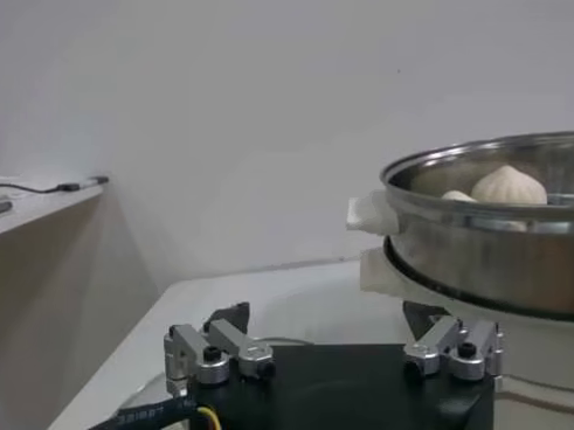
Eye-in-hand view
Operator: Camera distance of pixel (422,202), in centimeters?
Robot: 26 centimeters
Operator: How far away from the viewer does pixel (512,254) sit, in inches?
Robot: 9 inches
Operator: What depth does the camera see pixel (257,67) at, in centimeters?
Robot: 64 centimeters
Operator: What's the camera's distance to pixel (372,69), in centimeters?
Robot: 62 centimeters
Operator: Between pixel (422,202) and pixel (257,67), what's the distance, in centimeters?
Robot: 46 centimeters
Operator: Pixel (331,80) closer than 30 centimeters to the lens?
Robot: no
